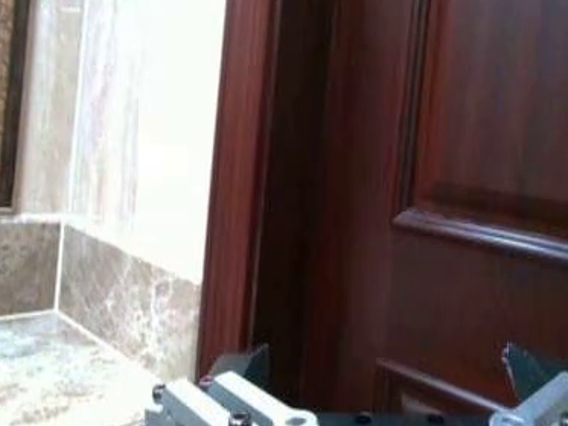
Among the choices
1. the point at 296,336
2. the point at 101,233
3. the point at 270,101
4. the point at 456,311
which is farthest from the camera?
the point at 101,233

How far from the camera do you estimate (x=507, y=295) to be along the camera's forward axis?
1.595 feet

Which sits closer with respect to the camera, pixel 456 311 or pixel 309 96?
pixel 456 311

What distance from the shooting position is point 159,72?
74.5 centimetres

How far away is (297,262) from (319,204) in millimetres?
63

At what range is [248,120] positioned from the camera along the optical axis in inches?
23.12

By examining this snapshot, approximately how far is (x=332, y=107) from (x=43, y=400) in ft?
1.397

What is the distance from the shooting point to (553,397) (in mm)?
139

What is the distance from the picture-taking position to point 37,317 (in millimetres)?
844

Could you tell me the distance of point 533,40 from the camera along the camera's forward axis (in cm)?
47.2

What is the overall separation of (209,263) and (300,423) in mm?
491

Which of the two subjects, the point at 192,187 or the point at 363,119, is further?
the point at 192,187

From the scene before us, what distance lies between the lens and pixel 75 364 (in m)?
0.713

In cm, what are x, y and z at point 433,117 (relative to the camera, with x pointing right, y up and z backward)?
(17.2, 8.2, -54.9)

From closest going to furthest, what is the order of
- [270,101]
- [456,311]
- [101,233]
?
[456,311] → [270,101] → [101,233]

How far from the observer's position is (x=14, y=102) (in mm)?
806

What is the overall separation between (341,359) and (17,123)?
55.7cm

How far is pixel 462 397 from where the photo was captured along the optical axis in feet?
1.697

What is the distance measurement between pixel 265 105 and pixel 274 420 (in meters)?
0.468

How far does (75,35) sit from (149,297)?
389 mm

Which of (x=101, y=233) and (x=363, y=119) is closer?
(x=363, y=119)

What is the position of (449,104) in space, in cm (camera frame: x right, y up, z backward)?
(18.7, 9.2, -53.5)

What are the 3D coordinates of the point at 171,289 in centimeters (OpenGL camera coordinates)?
(-14.1, -7.3, -67.7)
